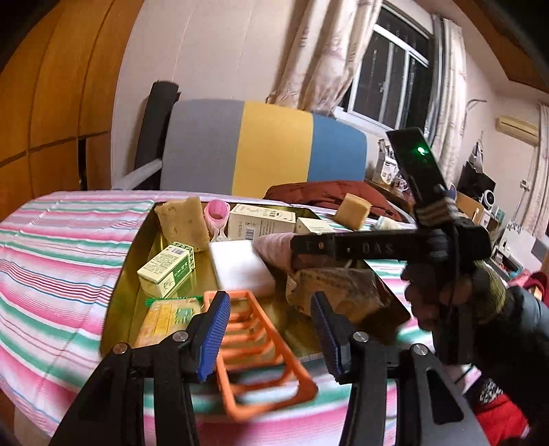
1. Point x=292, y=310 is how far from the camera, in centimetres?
22.7 cm
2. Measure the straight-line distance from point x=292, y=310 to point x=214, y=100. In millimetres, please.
1100 mm
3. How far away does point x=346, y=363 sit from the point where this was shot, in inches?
2.6 in
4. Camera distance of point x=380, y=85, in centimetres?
119.6 cm
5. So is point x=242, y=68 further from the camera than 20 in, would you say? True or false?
True
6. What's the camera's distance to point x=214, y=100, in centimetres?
90.1 cm
